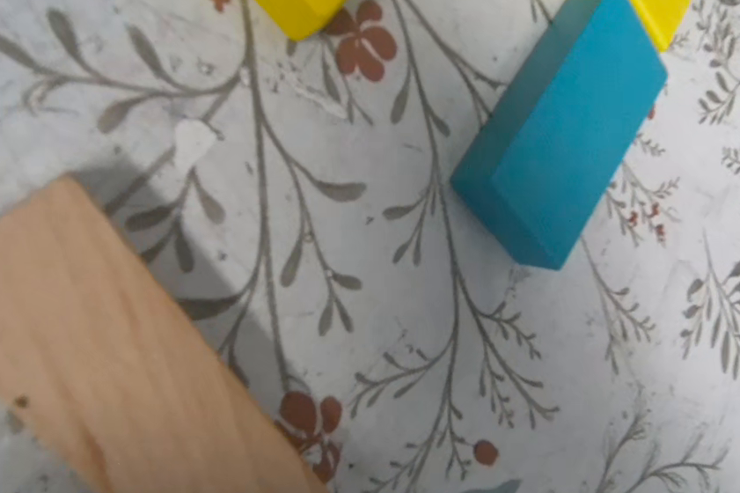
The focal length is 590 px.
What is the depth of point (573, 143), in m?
0.136
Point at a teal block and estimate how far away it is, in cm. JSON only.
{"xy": [559, 118], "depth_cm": 13.3}
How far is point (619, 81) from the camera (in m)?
0.143
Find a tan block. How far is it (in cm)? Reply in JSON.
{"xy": [120, 393], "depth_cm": 9.2}
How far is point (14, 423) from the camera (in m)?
0.092
